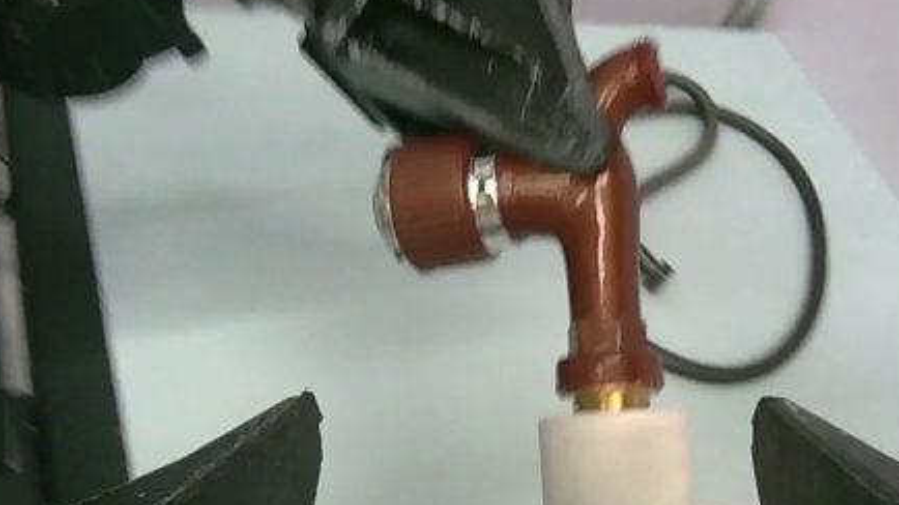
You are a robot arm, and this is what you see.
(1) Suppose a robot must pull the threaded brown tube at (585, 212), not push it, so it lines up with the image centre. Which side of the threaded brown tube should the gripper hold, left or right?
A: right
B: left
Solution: B
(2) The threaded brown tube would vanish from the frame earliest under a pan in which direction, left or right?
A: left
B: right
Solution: A
